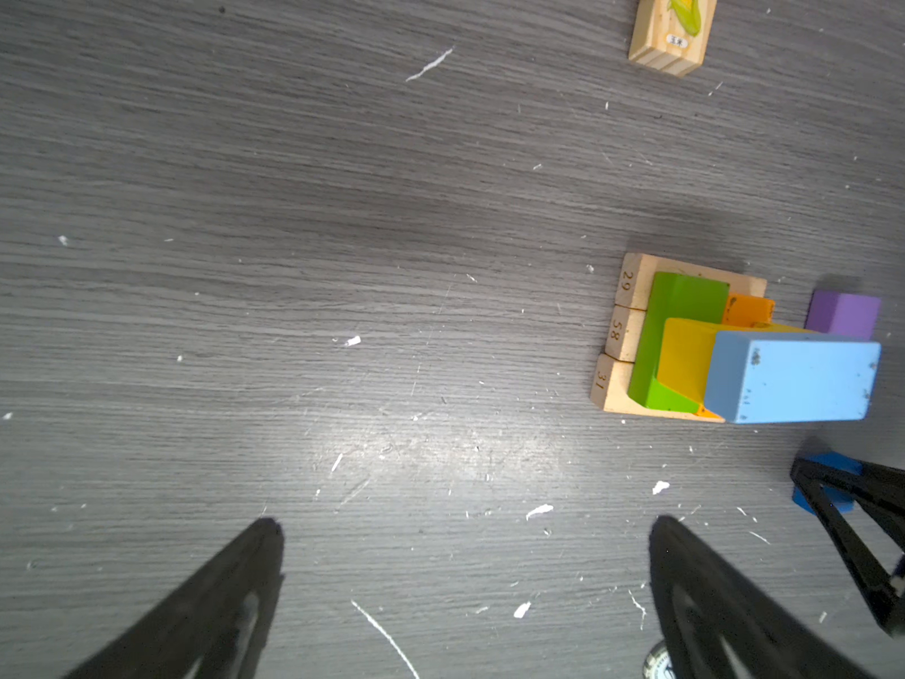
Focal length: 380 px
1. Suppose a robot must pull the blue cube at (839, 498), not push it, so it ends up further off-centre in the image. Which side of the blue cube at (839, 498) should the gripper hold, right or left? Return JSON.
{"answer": "right"}
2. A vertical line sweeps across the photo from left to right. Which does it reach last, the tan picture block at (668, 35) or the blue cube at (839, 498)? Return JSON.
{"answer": "the blue cube"}
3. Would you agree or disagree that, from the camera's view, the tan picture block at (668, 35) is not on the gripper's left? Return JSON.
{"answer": "agree"}
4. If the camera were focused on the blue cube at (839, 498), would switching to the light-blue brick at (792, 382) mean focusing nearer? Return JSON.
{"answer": "yes"}
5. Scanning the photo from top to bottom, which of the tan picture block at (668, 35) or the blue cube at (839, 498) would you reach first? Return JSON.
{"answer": "the tan picture block"}
